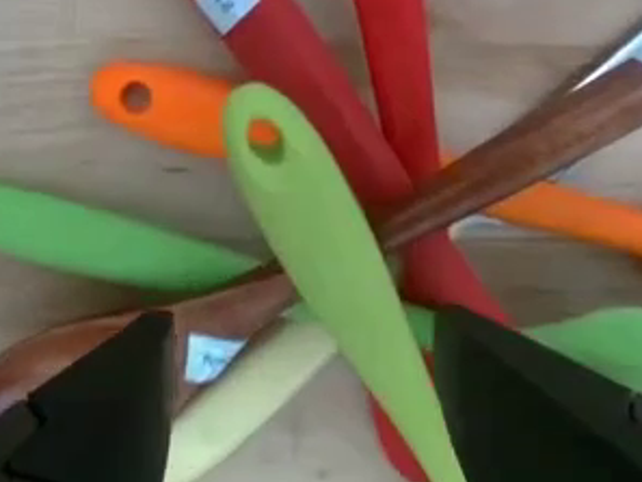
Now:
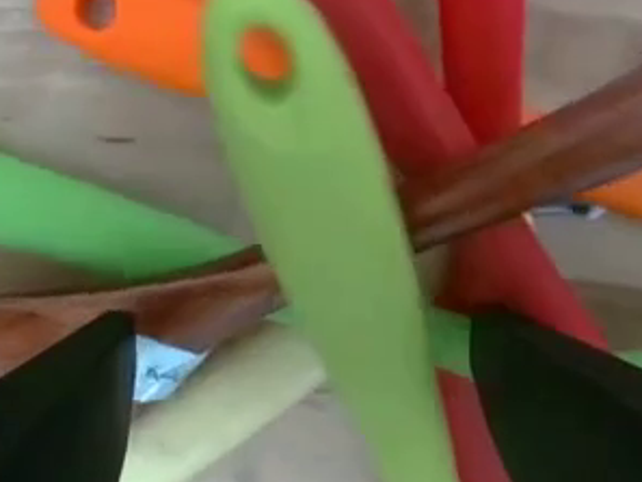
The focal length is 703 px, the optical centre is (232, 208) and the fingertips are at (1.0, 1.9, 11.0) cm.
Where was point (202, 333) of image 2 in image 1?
[239, 328]
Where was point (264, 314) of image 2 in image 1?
[283, 310]
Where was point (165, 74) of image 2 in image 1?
[191, 144]
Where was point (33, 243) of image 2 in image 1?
[100, 269]
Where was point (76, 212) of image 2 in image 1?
[130, 244]
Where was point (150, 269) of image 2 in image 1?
[191, 286]
